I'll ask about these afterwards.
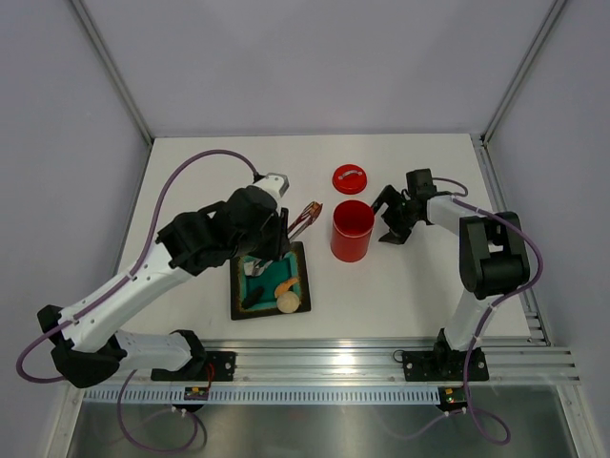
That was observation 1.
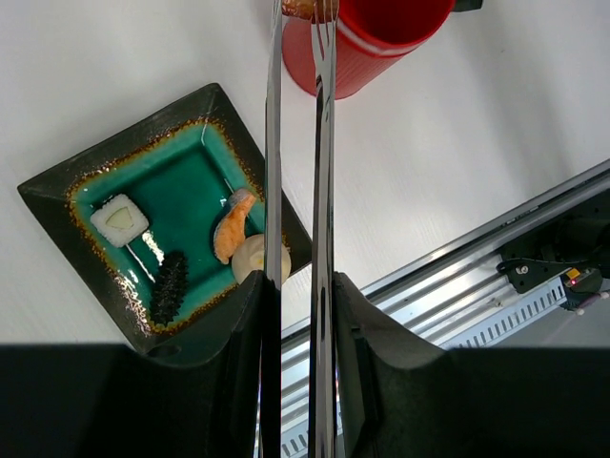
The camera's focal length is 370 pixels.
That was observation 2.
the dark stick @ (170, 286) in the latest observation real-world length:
2.9 inches
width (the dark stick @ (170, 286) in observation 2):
1.3 inches
